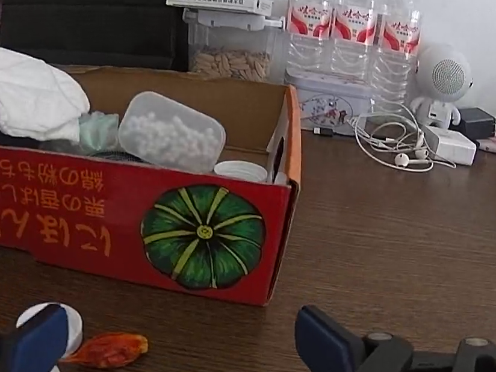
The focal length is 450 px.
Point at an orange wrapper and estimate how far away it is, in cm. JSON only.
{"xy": [113, 350], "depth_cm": 18.4}
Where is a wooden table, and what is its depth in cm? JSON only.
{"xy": [423, 284], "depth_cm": 25.3}
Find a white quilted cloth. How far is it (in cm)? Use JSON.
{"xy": [32, 101], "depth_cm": 27.6}
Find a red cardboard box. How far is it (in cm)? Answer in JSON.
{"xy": [38, 206], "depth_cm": 22.6}
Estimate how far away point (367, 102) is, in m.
0.496
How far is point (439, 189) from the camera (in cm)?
39.1
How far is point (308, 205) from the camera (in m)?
0.338
